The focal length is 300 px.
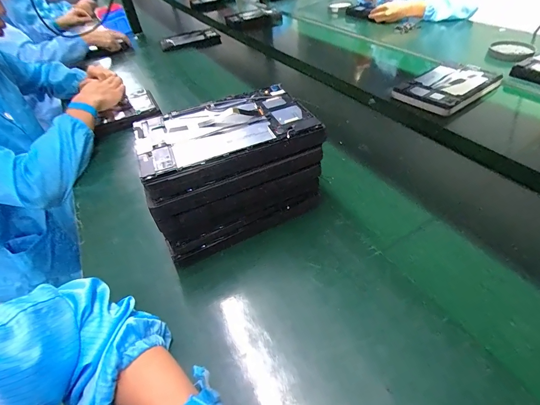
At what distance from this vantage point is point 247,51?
1.323 meters

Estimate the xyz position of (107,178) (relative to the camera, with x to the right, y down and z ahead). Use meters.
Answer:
(-0.378, -0.056, 0.696)

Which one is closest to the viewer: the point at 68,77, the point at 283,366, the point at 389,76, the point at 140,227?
the point at 283,366

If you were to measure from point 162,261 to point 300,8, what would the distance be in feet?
6.883

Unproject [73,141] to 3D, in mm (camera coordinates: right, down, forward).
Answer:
(-473, -146, 719)

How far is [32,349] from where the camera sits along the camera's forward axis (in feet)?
0.838

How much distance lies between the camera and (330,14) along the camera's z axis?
4.881ft

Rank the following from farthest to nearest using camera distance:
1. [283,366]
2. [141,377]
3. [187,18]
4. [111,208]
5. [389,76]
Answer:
[187,18] > [389,76] > [111,208] > [283,366] > [141,377]

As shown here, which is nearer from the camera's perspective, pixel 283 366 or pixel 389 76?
pixel 283 366

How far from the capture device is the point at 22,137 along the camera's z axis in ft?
2.535

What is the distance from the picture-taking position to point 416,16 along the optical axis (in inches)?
49.79

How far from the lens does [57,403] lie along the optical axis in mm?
264

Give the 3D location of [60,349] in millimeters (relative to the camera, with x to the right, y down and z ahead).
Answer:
(-196, 137, 279)

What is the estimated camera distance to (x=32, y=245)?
820 mm

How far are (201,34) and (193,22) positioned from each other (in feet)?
2.928

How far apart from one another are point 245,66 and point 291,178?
106.9cm

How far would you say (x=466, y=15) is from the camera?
1224mm

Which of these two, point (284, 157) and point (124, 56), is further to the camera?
point (124, 56)

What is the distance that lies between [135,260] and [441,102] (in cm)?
74.7

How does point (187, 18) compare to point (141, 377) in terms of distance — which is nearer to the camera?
point (141, 377)

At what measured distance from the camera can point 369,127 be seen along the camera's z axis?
791 mm

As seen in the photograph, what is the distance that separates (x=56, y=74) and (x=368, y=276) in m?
1.273

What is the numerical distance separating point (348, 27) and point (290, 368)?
1.606m
